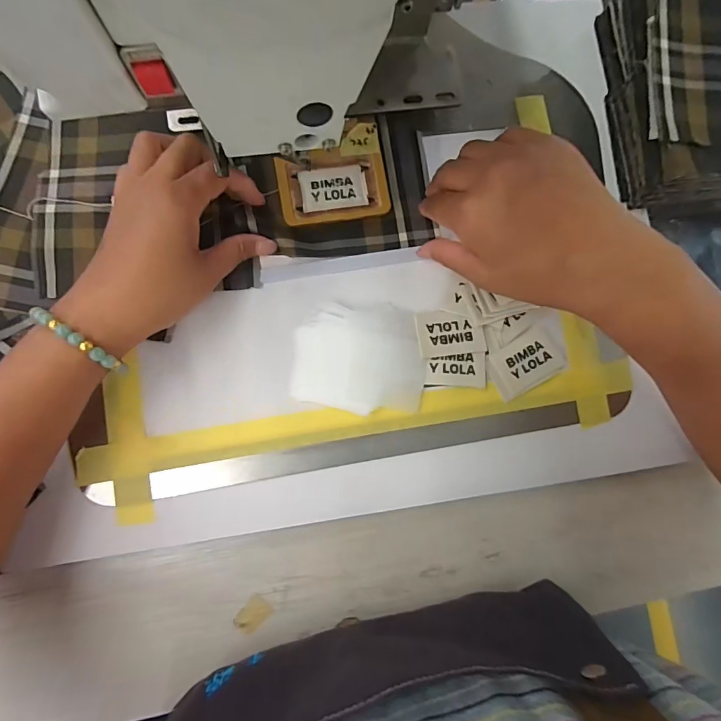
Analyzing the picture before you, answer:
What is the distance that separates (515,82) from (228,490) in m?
0.391

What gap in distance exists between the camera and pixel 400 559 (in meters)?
0.307

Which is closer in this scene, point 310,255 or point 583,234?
point 583,234

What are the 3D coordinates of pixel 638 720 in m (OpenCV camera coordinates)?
(0.124, 0.160, 0.184)

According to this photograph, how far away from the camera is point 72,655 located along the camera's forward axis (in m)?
0.288

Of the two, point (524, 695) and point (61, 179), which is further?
point (61, 179)

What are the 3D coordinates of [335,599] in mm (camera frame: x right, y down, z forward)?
(-19, 175, 303)

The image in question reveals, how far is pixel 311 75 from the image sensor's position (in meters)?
0.183

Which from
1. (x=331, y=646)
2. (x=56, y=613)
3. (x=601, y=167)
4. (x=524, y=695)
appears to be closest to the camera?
(x=524, y=695)

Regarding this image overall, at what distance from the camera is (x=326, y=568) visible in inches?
11.99

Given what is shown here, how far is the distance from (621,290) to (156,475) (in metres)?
0.306

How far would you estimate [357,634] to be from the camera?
0.247 metres

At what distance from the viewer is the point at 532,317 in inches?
12.40

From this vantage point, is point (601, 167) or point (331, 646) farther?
point (601, 167)

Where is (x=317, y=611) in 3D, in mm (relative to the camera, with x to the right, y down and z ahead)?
(-31, 182, 301)

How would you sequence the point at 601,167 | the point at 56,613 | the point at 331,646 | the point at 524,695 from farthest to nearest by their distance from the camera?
the point at 601,167 > the point at 56,613 > the point at 331,646 > the point at 524,695

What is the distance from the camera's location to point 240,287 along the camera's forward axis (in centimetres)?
30.2

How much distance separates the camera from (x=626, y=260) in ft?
0.699

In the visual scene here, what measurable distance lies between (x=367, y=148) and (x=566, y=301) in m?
0.189

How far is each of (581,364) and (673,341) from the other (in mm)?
93

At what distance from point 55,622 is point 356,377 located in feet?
0.881

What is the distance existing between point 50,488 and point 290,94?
0.281m

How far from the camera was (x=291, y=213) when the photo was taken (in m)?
0.306
